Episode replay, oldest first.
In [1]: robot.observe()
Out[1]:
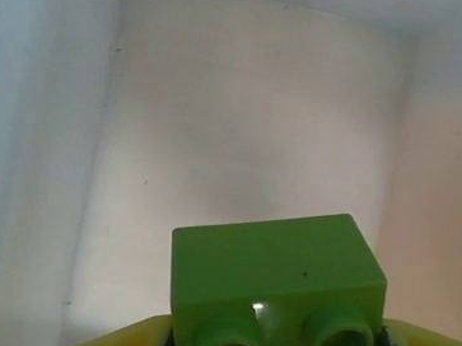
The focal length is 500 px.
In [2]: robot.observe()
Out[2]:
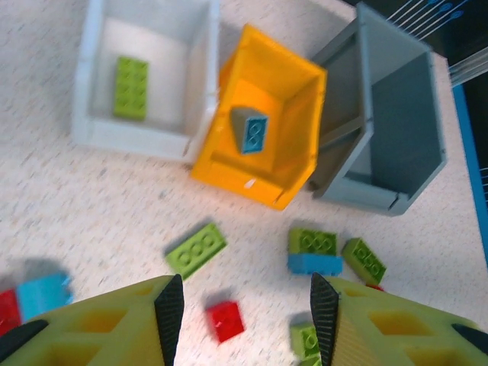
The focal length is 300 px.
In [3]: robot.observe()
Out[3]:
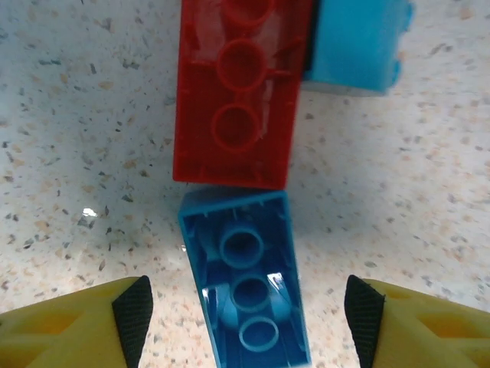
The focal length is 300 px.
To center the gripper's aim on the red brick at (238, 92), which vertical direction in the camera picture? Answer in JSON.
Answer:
{"value": "up"}
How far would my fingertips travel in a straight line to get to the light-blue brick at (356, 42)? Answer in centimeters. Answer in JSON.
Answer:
{"value_cm": 7.6}
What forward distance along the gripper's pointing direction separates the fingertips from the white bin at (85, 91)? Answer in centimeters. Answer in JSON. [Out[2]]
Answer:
{"value_cm": 18.6}
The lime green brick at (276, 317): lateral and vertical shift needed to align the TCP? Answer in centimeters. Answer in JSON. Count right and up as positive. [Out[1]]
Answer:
{"right_cm": 0.0, "up_cm": 1.9}
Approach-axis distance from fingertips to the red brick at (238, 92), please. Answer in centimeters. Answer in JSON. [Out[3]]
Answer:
{"value_cm": 1.2}
